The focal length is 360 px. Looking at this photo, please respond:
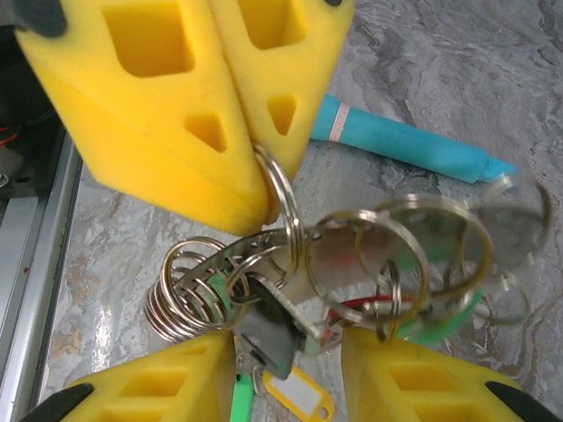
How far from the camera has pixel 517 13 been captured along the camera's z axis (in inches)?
22.58

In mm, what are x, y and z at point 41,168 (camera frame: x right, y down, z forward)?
(-201, -36, 297)

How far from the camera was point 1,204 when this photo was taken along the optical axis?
0.284 meters

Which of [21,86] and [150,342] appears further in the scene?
[21,86]

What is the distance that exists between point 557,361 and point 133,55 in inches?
12.14

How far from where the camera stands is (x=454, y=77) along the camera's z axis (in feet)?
1.447

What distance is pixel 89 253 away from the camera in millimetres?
261

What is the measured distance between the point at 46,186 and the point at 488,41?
0.586 meters

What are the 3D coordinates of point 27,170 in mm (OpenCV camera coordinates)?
(-211, -34, 295)

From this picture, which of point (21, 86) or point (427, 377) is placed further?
point (21, 86)

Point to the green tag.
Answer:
(241,402)

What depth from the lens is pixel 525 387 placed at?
227mm

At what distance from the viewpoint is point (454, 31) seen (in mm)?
517

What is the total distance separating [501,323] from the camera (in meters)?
0.251

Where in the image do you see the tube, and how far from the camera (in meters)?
(402,143), 0.319 meters

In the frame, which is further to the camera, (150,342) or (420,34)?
(420,34)

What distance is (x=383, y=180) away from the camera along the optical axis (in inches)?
12.90

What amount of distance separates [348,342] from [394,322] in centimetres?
1.3

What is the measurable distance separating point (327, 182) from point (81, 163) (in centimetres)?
22.2
